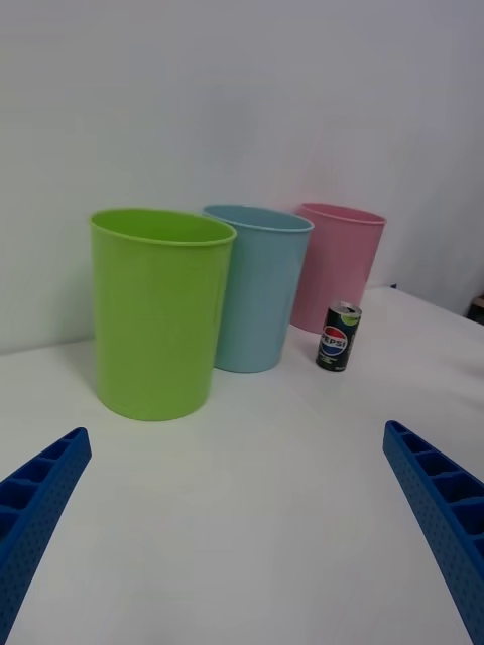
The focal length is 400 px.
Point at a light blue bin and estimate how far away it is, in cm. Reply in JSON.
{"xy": [267, 258], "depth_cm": 49.6}
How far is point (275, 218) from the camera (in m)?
0.617
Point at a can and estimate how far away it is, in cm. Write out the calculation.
Position in the image: (340, 328)
Endpoints: (327, 370), (347, 303)
Span in pixels = √((347 - 327)² + (370 - 303)²) = 70 px
Actual span ≈ 10.9 cm
Distance = focal length · actual span / span in pixels = 400 · 10.9 / 70 = 62.3 cm
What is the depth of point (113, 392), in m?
0.450
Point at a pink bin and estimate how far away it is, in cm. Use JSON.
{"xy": [340, 254], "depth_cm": 65.8}
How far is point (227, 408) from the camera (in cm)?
49.4
